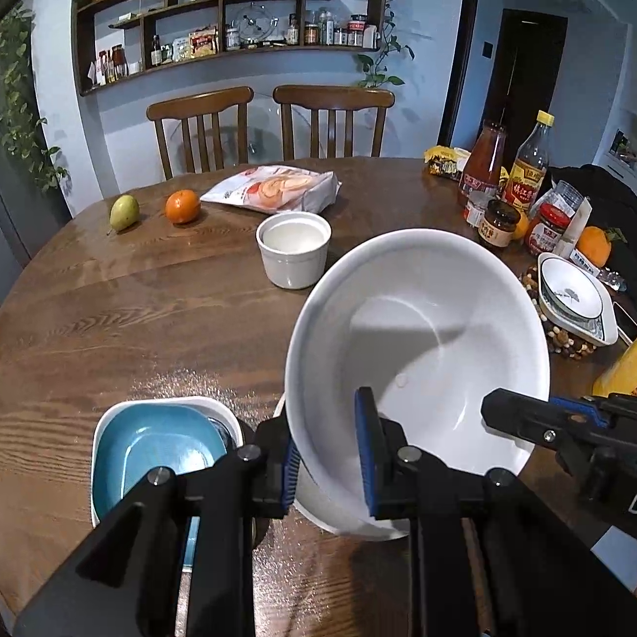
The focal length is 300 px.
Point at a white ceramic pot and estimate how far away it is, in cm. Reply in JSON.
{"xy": [292, 239], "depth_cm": 35.8}
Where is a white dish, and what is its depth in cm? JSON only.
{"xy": [423, 317], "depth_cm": 15.0}
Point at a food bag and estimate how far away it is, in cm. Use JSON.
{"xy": [265, 188], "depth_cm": 42.8}
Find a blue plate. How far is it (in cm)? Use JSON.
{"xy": [145, 436], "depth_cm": 21.6}
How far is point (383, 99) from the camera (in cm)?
88.5
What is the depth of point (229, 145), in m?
1.189
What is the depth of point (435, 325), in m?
0.151
